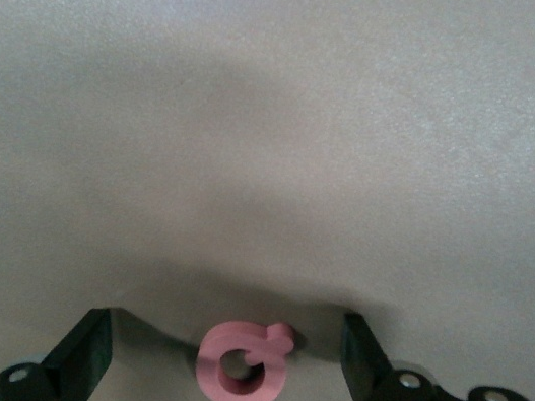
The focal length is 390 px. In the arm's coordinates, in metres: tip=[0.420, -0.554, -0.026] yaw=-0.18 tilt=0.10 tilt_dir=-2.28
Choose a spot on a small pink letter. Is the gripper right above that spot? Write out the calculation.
Small pink letter: pixel (241, 366)
Going straight down, the gripper lands at: (227, 331)
Gap right in the picture ≈ 0.007 m
Gap up in the picture ≈ -0.005 m
Picture right, in the arm's axes = (cos(yaw), sin(yaw)) = (cos(-0.18), sin(-0.18)) = (0.984, -0.179)
Picture up, in the arm's axes = (-sin(yaw), cos(yaw)) = (0.179, 0.984)
Move = gap right · picture right + gap up · picture up = 0.007 · (0.984, -0.179) + (-0.005) · (0.179, 0.984) = (0.006, -0.006) m
Goal = tip + move = (0.420, -0.554) + (0.006, -0.006) = (0.426, -0.560) m
Distance to move = √(0.006² + (-0.006)²) = 0.008 m
Lined up (within 0.02 m)? 0.008 < 0.02, so yes
